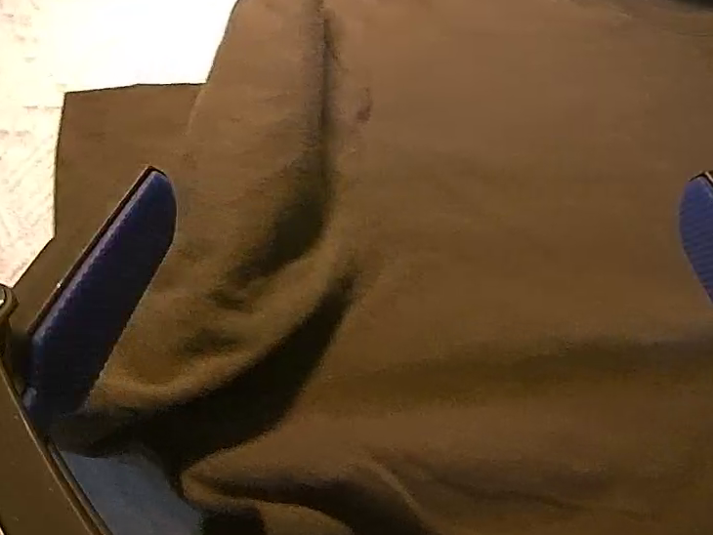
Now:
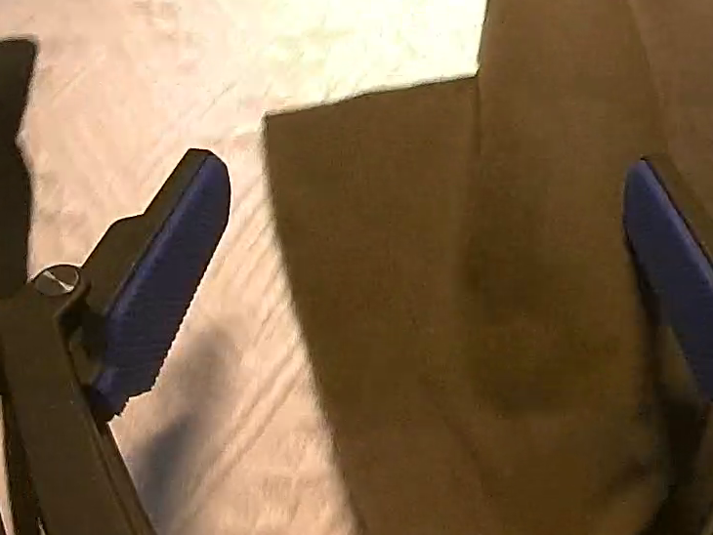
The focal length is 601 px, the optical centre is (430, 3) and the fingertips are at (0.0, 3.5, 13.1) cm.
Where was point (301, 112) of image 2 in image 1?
[91, 92]
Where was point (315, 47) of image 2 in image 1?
[117, 54]
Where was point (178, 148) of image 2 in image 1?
[10, 114]
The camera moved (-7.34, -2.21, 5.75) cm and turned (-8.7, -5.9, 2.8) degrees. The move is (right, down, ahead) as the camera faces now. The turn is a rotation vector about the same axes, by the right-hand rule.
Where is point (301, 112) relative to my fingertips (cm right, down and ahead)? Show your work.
Same point in image 1: (91, 92)
Lens distortion: too large to triangulate
Estimated depth ≈ 16.6 cm
Right of the camera ≈ -3.7 cm
Down from the camera ≈ 3.1 cm
Offset = (right, down, depth) - fingertips = (-3.7, 3.1, 16.6) - (0.0, 3.5, 13.1) = (-3.7, -0.4, 3.5) cm
Would the fingertips close on that exact spot? no
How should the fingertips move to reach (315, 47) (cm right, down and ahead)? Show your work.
Same point in image 1: (117, 54)
Lens distortion: too large to triangulate
Estimated depth ≈ 18.7 cm
Right of the camera = (x - centre x) * depth / focal length = (315 - 430) * 18.7 / 601 = -3.6 cm
Down from the camera = (y - centre y) * depth / focal length = (47 - 3) * 18.7 / 601 = 1.4 cm
Offset = (right, down, depth) - fingertips = (-3.6, 1.4, 18.7) - (0.0, 3.5, 13.1) = (-3.6, -2.1, 5.6) cm
Would the fingertips close on that exact spot? no
